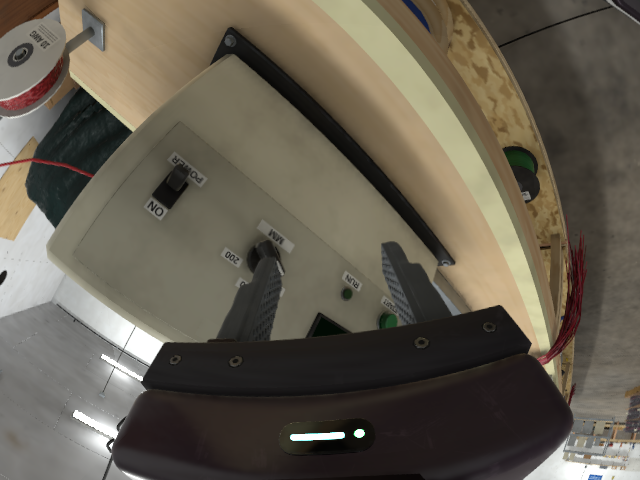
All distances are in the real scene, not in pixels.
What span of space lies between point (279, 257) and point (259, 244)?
1.17 inches

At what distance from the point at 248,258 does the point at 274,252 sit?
0.03 metres

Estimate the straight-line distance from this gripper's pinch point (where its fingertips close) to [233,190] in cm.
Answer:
14.2

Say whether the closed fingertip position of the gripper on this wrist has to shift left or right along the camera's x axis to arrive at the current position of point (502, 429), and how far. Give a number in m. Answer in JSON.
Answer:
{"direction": "right", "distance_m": 0.030}

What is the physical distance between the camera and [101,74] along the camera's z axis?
1.354ft

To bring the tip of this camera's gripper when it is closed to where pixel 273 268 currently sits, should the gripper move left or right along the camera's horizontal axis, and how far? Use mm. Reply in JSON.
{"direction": "left", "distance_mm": 32}

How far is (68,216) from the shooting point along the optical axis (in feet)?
0.54

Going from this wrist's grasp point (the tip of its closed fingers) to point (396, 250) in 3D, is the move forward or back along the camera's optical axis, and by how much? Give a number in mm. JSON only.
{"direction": "back", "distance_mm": 20}

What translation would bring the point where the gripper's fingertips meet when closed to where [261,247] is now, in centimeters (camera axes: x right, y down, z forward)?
(-5.7, -0.8, 7.5)

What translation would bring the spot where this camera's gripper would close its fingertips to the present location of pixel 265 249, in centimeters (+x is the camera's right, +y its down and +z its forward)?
(-5.3, -0.6, 7.4)

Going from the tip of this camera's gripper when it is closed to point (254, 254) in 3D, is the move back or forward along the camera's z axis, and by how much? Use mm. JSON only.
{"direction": "forward", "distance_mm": 88}

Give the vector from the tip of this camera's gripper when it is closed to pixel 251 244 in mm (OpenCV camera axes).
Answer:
(-72, -10, 97)

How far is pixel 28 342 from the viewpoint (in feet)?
8.36

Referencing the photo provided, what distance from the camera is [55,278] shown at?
4.51 m

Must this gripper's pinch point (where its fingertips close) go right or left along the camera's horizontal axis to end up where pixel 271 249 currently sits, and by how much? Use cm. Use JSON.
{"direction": "left", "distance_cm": 4.8}

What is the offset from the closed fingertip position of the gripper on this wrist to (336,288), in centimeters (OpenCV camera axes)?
(1.3, 4.1, 15.1)

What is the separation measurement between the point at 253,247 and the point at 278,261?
30mm

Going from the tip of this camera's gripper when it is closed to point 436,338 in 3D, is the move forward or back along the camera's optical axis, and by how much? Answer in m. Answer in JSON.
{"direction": "back", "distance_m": 0.097}

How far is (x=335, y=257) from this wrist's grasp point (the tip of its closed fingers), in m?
0.15

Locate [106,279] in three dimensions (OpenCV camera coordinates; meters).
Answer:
(-0.177, 0.033, 0.179)
